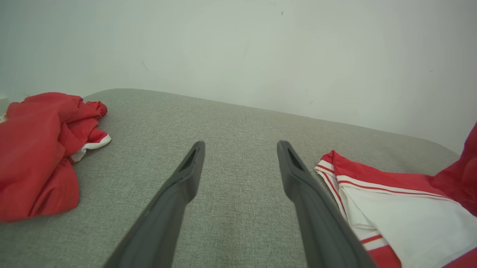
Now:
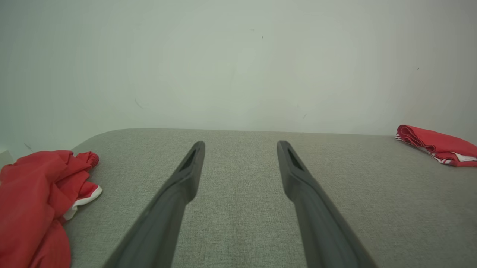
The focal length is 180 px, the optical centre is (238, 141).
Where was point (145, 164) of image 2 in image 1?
[154, 122]
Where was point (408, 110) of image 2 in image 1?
[414, 111]
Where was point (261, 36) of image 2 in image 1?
[283, 11]
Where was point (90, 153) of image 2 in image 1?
[99, 103]
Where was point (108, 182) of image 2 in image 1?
[116, 133]
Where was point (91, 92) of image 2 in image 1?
[98, 46]
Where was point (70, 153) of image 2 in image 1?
[81, 99]
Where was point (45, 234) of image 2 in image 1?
[55, 168]
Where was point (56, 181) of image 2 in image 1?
[67, 122]
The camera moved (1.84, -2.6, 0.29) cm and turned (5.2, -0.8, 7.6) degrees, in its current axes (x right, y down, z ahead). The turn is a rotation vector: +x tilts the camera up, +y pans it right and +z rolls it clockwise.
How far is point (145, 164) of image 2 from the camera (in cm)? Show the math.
In image 1: (154, 122)
Lens distortion: small
With the camera's turn undone = (154, 122) rotated by (-5.2, 0.8, -7.6) degrees = (157, 149)
Shift in y = 149 - 164 = -15 px
Pixels from centre = 149 - 141 = 8 px
Depth = (focal length * move down - pixels from centre * move ahead) / shift = (180 * (-2.6) - 8 * 0.29) / (-15) = (-468 - 2.32) / (-15) = -470.32 / (-15) = 31.4 cm
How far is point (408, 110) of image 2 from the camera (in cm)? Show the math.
In image 1: (414, 111)
Lens distortion: too large to triangulate
Estimated depth: about 63.3 cm
